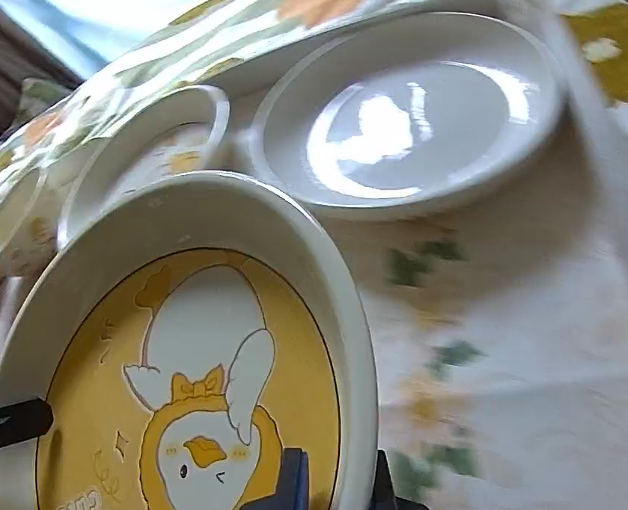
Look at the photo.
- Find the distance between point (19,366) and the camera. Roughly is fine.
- About 7 in.
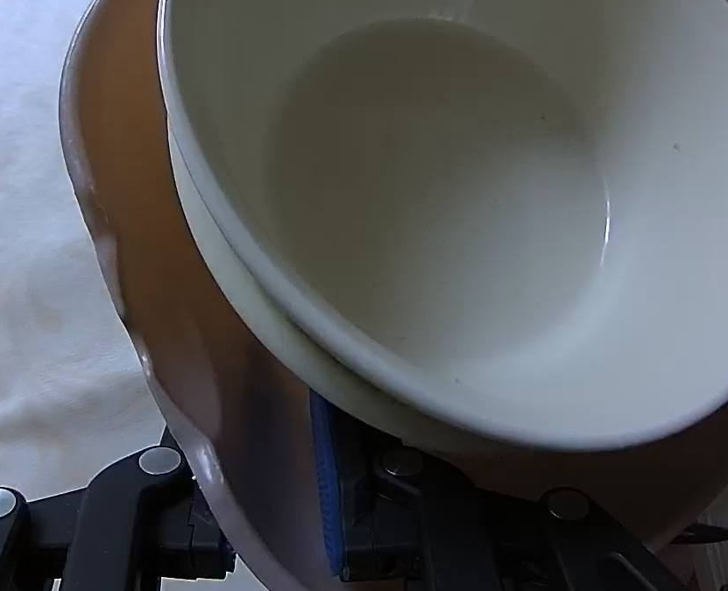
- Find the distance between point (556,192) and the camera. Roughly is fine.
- About 5 in.
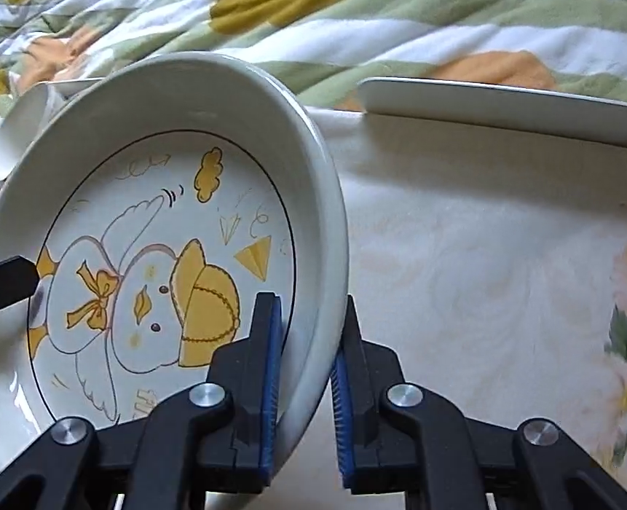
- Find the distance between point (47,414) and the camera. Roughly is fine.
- About 6 in.
